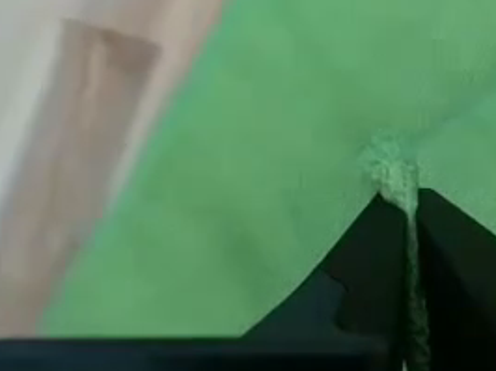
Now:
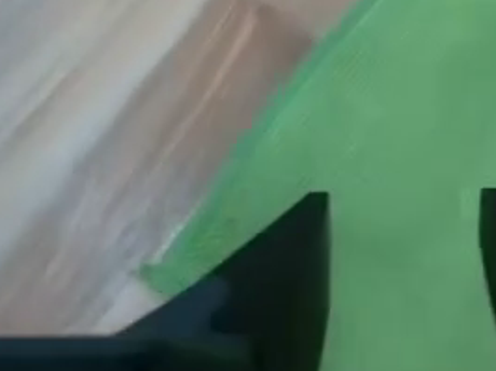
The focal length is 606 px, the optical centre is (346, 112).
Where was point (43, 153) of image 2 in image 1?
out of view
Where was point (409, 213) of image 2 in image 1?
[271, 163]
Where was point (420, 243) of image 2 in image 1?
[286, 184]
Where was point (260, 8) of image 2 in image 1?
[103, 35]
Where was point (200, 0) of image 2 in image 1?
[52, 48]
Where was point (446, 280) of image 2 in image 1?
[315, 207]
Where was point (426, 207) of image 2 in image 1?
[284, 154]
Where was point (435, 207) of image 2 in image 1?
[292, 151]
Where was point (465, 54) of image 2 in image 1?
[287, 11]
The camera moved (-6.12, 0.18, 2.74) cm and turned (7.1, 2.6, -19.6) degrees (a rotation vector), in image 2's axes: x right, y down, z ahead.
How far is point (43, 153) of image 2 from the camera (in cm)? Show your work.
In image 1: out of view, so can't triangulate
Estimated depth ≈ 16.5 cm
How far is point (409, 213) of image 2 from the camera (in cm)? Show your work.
In image 1: (271, 163)
Lens distortion: small
Without the rotation = (271, 163) rotated by (-7.1, -2.6, 19.6) degrees = (216, 205)
Shift in x = 216 − 409 = -193 px
Pixels from centre = 216 − 346 = -130 px
Depth = (focal length × move right − pixels from centre × move ahead) / shift = (606 × (-6.12) − (-130) × 2.74) / (-193) = (-3708.72 − (-356.2)) / (-193) = -3352.52 / (-193) = 17.4 cm
